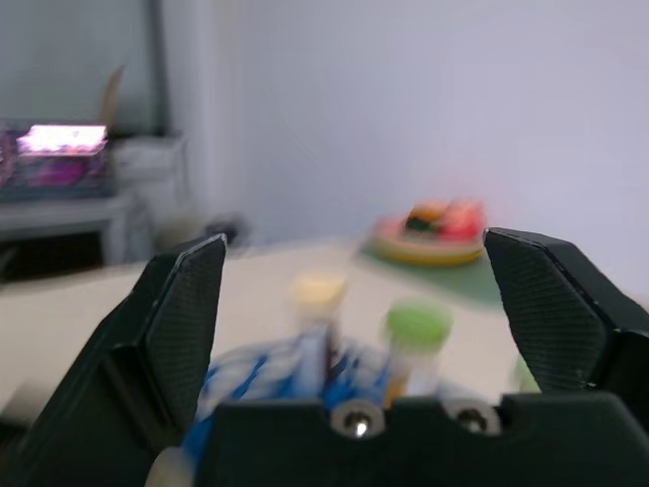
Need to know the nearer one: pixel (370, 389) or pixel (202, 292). Pixel (202, 292)
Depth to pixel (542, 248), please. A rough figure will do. 0.08 m
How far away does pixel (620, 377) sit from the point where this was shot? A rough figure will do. 0.06 m
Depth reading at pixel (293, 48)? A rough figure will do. 0.97 m
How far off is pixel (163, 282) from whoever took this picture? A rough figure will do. 0.07 m
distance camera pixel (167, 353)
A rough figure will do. 0.07 m
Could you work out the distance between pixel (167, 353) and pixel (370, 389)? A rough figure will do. 0.22 m
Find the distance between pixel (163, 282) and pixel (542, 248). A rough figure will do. 0.07 m
